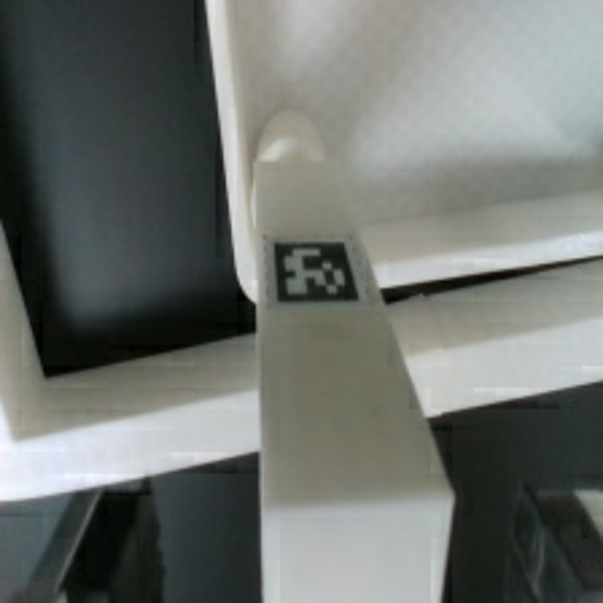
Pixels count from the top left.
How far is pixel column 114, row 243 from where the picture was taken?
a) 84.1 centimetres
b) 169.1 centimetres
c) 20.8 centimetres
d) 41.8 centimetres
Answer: c) 20.8 centimetres
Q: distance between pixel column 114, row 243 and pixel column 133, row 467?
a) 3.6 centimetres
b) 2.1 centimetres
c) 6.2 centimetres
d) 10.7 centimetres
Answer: c) 6.2 centimetres
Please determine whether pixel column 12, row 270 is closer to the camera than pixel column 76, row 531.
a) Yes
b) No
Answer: b) No
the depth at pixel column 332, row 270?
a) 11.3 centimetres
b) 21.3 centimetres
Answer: a) 11.3 centimetres
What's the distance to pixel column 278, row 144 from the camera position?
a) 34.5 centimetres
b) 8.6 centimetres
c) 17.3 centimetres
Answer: c) 17.3 centimetres
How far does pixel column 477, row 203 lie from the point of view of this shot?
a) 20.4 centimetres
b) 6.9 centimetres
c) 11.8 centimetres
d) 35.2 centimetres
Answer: a) 20.4 centimetres
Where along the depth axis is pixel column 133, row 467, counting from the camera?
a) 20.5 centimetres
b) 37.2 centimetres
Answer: a) 20.5 centimetres
